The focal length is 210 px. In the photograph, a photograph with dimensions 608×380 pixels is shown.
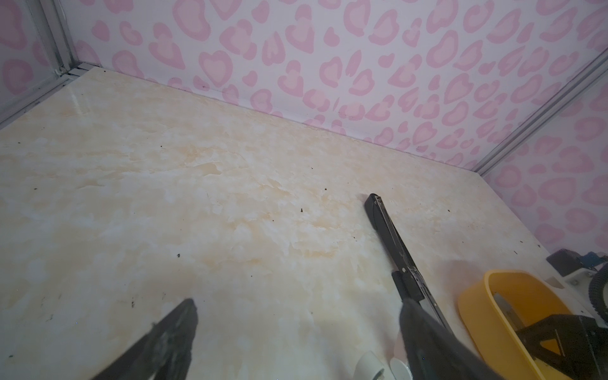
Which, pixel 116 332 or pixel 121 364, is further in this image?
pixel 116 332

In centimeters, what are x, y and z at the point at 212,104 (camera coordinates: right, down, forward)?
(-19.0, -18.1, 48.4)

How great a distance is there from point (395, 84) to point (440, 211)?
1.042ft

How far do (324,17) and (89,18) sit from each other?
18.23 inches

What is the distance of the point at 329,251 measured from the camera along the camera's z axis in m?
0.33

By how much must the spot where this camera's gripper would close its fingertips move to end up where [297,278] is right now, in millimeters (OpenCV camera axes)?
(3, 60, 191)

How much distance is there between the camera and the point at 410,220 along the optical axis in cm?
44.4

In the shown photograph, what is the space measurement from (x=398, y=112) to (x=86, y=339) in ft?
2.33

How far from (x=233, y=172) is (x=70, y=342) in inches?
10.11

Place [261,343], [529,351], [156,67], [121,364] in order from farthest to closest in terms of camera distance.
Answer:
[156,67]
[529,351]
[261,343]
[121,364]

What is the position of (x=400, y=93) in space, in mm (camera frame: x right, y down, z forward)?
(277, -240, 565)

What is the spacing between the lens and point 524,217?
645mm

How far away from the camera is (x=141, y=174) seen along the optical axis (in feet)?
1.02

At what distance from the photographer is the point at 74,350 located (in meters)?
0.18

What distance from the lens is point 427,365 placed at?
0.248ft

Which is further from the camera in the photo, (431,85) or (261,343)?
(431,85)

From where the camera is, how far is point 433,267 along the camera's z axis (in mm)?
380

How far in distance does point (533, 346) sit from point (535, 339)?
0.40 inches

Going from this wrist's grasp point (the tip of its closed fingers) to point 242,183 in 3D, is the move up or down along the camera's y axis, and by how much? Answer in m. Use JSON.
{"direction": "up", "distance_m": 0.060}

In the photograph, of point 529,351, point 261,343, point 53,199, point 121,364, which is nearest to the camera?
point 121,364

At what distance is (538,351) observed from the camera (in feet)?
0.98

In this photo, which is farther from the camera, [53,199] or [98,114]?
[98,114]

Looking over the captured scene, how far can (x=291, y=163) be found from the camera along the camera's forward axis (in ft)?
1.44

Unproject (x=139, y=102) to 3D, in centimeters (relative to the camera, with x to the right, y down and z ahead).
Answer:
(-30.1, -15.6, 40.9)

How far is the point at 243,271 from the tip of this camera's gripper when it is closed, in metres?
0.19

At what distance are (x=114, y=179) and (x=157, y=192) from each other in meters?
0.06

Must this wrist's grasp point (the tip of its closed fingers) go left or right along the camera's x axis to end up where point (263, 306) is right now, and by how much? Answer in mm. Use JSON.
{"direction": "left", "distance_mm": 38}
